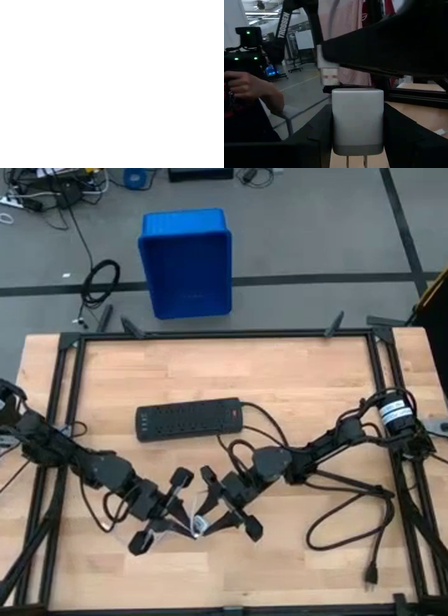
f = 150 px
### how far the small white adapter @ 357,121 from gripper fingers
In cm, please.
approximately 2.3 centimeters

